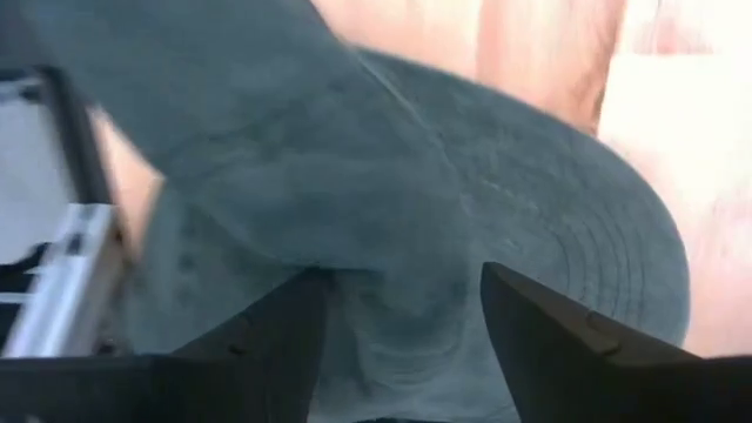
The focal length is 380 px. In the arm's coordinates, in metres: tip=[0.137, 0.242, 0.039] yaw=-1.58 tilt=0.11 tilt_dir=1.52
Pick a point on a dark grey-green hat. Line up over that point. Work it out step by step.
Dark grey-green hat: at (470, 200)
Going straight down, the gripper lands at: (410, 255)
Offset right in the image ≈ 0.021 m
Offset up in the image ≈ 0.012 m
Image right, in the arm's axes = (cos(yaw), sin(yaw)) = (cos(-1.58), sin(-1.58)) = (-0.009, -1.000)
Image up, in the arm's axes = (-sin(yaw), cos(yaw)) = (1.000, -0.009)
Move = offset right × image right + offset up × image up = 0.021 × (-0.009, -1.000) + 0.012 × (1.000, -0.009) = (0.012, -0.021) m
Target = tip + move = (0.137, 0.242) + (0.012, -0.021) = (0.149, 0.221) m
Distance to move = √(0.012² + (-0.021)²) = 0.024 m
Lined up before moving (within 0.02 m)? 0.024 ≥ 0.02, so no
